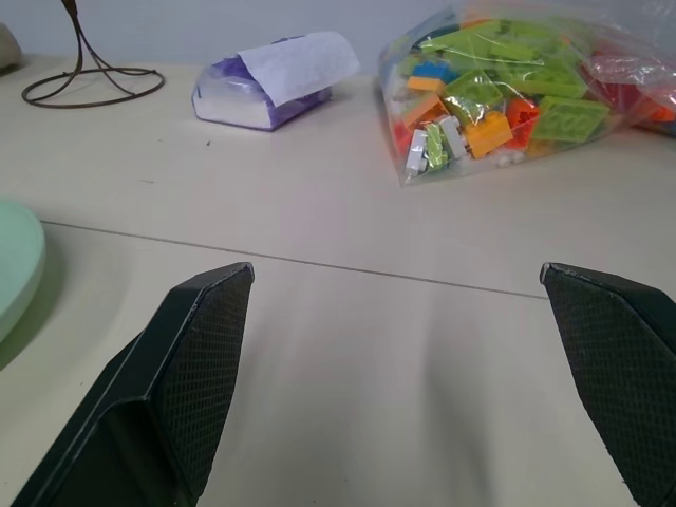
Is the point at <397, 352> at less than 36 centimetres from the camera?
Yes.
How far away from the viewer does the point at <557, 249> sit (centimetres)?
Roughly 25.0 centimetres.
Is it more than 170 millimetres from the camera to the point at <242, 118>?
Yes.
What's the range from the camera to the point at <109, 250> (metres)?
Roughly 0.241 metres.
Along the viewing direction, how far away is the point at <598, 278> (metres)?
Roughly 0.083 metres.
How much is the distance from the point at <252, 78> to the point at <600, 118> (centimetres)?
Roughly 31.5 centimetres.
